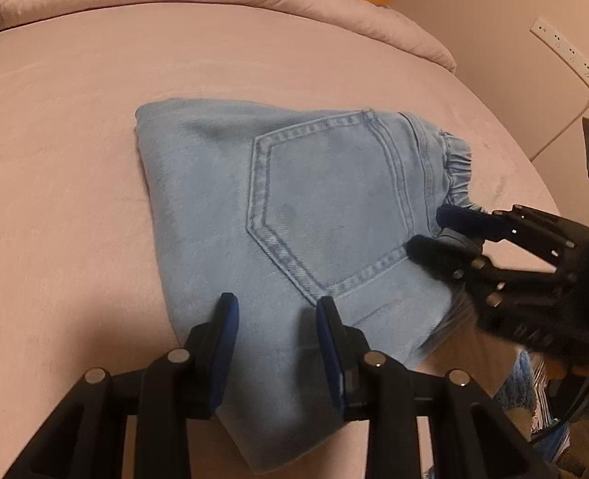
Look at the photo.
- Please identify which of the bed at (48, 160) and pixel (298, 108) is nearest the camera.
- The bed at (48, 160)
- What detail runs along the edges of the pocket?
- Double rows of stitching
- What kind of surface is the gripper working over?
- It's working over a soft, plain pinkish-beige surface that looks like a bed or cushion.
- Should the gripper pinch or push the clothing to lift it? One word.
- Pinch
